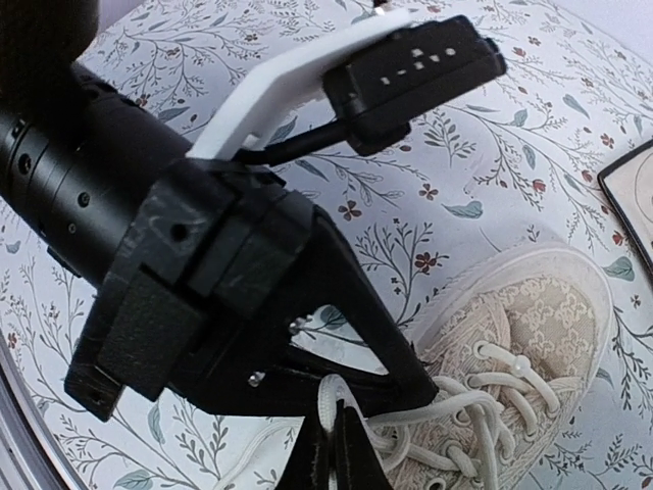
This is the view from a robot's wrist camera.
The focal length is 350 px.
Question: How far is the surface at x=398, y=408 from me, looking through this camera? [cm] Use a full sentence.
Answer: The surface at x=398, y=408 has a depth from the camera of 11.1 centimeters.

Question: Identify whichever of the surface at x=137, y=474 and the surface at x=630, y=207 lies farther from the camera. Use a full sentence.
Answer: Out of the surface at x=137, y=474 and the surface at x=630, y=207, the one further from the camera is the surface at x=630, y=207.

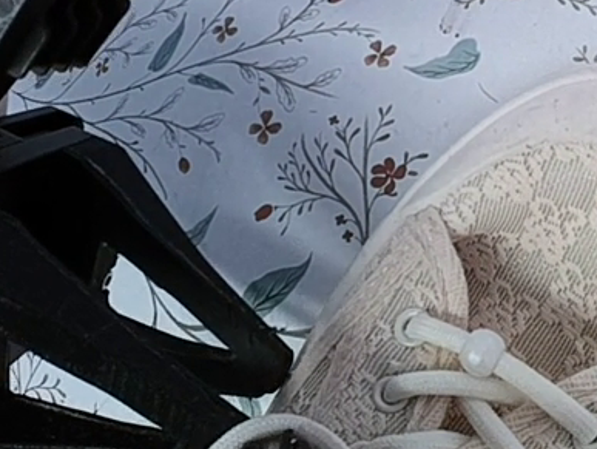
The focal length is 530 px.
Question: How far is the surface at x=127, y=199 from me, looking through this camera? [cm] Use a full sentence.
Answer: The surface at x=127, y=199 has a depth from the camera of 12.6 centimeters.

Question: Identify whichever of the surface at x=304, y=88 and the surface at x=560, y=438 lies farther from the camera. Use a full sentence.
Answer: Out of the surface at x=304, y=88 and the surface at x=560, y=438, the one further from the camera is the surface at x=304, y=88.

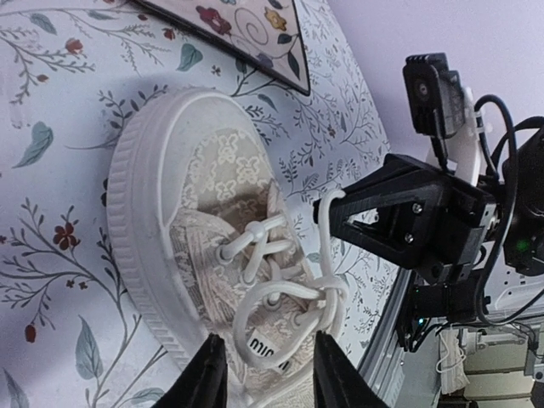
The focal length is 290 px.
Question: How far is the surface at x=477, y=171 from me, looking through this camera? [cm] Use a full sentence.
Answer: The surface at x=477, y=171 has a depth from the camera of 15.9 centimeters.

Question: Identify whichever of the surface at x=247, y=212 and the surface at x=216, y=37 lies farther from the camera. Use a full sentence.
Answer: Out of the surface at x=247, y=212 and the surface at x=216, y=37, the one further from the camera is the surface at x=216, y=37.

